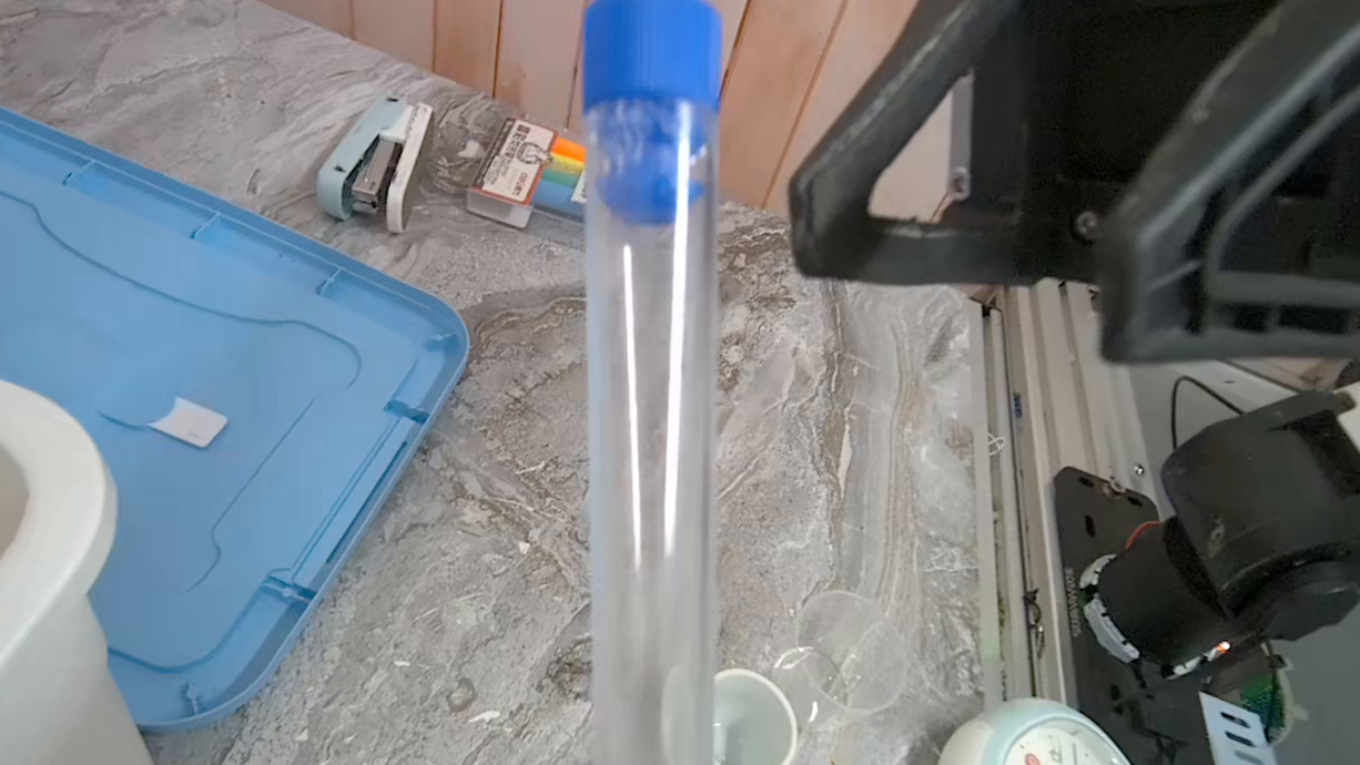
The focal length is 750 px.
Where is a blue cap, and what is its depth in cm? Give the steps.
Location: (650, 30)
Endpoints: (584, 47), (721, 47)
Span in pixels = 721 − 584 = 137 px
Physical span ≈ 1.5 cm
Distance from the camera = focal length × physical span ÷ span in pixels = 750 × 1.5 ÷ 137 = 8.2 cm
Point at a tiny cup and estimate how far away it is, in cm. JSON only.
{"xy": [754, 717], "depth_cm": 32.9}
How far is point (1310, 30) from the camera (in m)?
0.09
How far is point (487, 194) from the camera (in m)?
0.48
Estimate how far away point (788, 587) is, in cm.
39.6
